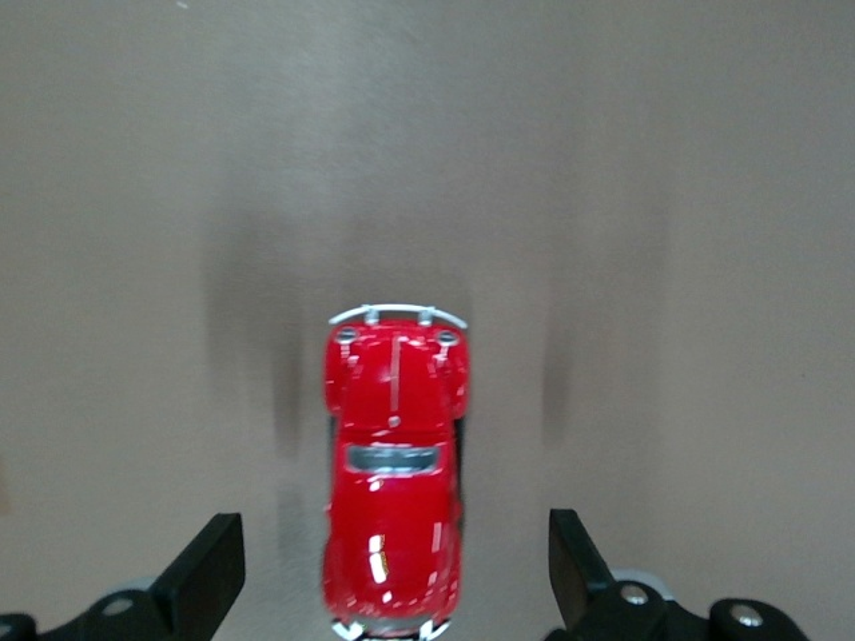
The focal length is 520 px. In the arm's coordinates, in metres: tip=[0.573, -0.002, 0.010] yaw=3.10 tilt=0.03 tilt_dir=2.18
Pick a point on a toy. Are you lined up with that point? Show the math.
Toy: at (394, 468)
Where the gripper would land: (399, 521)
Offset right in the picture ≈ 0.000 m
Offset up in the picture ≈ 0.023 m
Picture right, in the arm's axes = (cos(yaw), sin(yaw)) = (cos(3.10), sin(3.10)) = (-0.999, 0.042)
Picture up, in the arm's axes = (-sin(yaw), cos(yaw)) = (-0.042, -0.999)
Move = offset right × picture right + offset up × picture up = 0.000 × (-0.999, 0.042) + 0.023 × (-0.042, -0.999) = (-0.001, -0.023) m
New position = tip + move = (0.573, -0.002) + (-0.001, -0.023) = (0.572, -0.025) m
Length of the move = √((-0.001)² + (-0.023)²) = 0.023 m
Lined up (within 0.02 m)? 0.023 ≥ 0.02, so no
